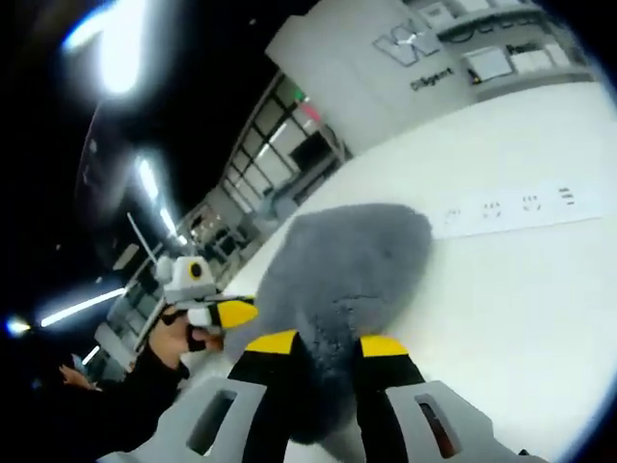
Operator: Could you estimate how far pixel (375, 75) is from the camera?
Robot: Approximately 1649 millimetres.
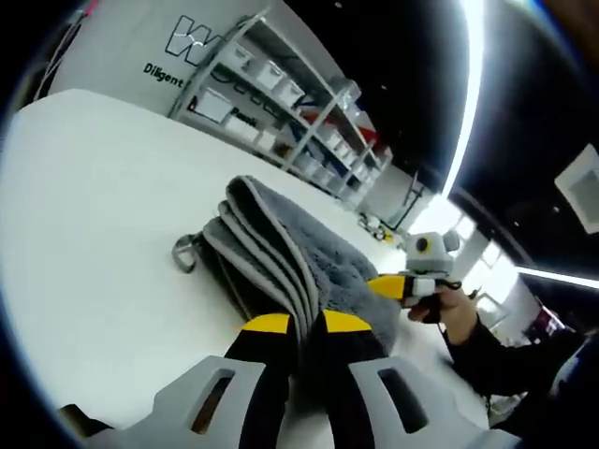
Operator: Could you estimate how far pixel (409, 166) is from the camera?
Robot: Approximately 5078 millimetres.
